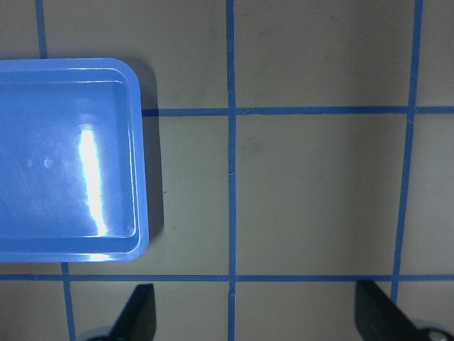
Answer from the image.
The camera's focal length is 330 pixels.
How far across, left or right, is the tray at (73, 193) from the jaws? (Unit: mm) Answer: 231 mm left
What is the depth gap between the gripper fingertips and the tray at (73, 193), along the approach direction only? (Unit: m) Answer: 0.304 m
